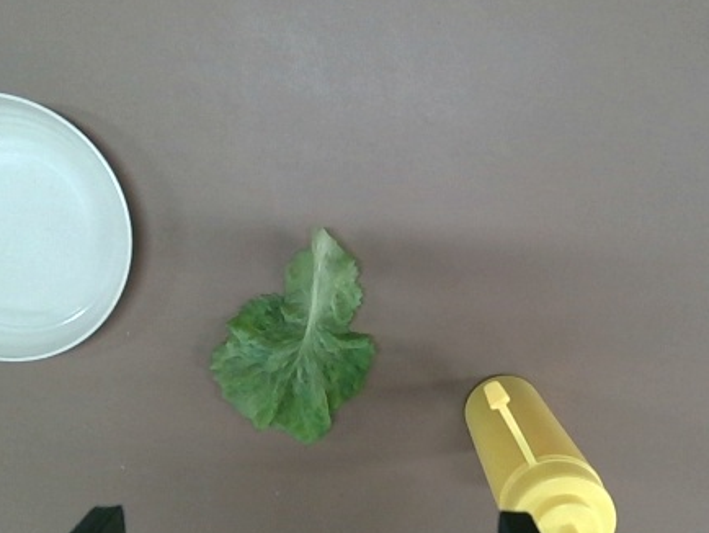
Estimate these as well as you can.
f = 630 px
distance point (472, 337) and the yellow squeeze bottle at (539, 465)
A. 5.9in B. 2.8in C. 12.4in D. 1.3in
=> A
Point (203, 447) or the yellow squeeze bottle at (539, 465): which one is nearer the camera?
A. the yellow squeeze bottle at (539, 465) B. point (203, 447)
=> A
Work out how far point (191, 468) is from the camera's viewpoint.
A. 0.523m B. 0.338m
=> A
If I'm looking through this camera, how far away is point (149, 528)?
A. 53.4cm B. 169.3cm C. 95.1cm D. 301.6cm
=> A
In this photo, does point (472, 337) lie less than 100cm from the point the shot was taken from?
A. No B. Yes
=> B
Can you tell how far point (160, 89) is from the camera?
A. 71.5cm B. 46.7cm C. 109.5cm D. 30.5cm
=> B
